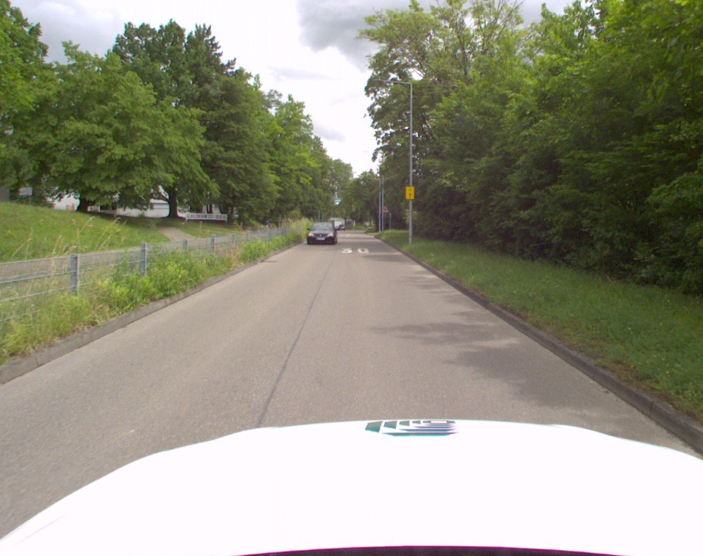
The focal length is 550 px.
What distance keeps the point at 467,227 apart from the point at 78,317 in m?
20.1

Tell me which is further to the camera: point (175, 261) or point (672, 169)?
point (175, 261)

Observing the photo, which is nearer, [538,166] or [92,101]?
[538,166]

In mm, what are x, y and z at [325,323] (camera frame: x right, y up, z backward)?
(-331, -619, -8122)

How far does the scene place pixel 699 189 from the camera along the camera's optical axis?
6719 millimetres

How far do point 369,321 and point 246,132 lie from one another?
1803 inches

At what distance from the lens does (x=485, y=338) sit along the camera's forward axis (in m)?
6.91

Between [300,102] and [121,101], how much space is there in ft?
119

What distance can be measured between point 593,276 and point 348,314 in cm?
483

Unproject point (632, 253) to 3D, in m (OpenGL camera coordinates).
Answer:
(5.27, 0.45, -9.87)

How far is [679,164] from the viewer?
7861 mm

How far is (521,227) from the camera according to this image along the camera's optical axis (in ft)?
51.2

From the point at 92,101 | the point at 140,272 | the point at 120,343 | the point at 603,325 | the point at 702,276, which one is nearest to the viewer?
the point at 603,325

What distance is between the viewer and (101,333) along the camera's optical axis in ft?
25.1

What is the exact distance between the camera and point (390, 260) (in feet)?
67.9

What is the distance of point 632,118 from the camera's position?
31.9 ft

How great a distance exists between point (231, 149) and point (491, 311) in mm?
47607

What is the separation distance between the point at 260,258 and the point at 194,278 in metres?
8.32

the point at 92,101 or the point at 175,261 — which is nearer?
the point at 175,261

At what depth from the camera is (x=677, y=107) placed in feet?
27.9

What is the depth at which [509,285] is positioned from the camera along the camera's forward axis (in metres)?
9.80

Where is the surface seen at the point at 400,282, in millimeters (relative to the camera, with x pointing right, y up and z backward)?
(1208, -80, -13074)

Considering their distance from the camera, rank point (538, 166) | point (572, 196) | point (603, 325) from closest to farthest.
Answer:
point (603, 325) < point (572, 196) < point (538, 166)
